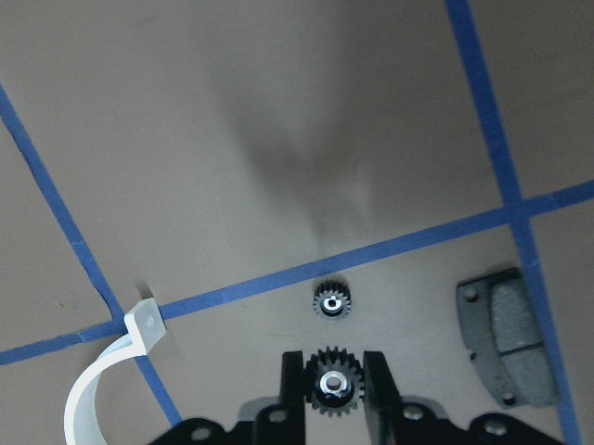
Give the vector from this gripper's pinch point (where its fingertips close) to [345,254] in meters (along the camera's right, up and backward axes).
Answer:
(0.013, 0.041, -0.081)

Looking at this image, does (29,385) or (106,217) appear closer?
(106,217)

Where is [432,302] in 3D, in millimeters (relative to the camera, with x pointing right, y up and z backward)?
(76, -45, -245)

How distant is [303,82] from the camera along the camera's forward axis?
21.4 cm

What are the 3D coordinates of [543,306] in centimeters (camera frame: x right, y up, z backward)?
(13.6, -4.6, -23.9)

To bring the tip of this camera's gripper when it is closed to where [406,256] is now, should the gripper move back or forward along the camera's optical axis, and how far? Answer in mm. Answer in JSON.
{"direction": "forward", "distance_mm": 78}

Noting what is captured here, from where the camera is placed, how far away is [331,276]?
0.807ft

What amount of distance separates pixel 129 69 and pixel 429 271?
19.1 cm

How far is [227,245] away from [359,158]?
0.289ft

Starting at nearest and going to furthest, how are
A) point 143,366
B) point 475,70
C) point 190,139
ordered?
point 475,70 < point 190,139 < point 143,366

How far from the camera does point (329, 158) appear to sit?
0.737ft

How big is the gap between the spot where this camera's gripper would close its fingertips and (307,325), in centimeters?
9.7

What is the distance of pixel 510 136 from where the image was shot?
213mm

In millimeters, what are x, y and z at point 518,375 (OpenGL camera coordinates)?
(124, -86, -244)

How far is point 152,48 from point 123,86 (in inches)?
0.99

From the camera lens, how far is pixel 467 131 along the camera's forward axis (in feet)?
0.70

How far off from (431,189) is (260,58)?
109mm

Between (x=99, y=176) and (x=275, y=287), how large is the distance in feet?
0.38

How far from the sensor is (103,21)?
0.21 metres

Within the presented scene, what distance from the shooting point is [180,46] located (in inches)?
8.42

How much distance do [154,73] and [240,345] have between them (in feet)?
0.54

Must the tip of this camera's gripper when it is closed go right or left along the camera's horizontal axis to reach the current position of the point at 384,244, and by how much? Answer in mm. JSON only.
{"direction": "right", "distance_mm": 34}

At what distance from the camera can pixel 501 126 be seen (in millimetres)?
212

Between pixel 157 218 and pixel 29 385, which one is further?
pixel 29 385

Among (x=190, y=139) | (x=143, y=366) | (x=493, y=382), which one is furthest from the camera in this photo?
(x=143, y=366)

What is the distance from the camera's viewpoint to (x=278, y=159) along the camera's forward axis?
0.746 feet

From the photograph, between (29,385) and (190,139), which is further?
(29,385)
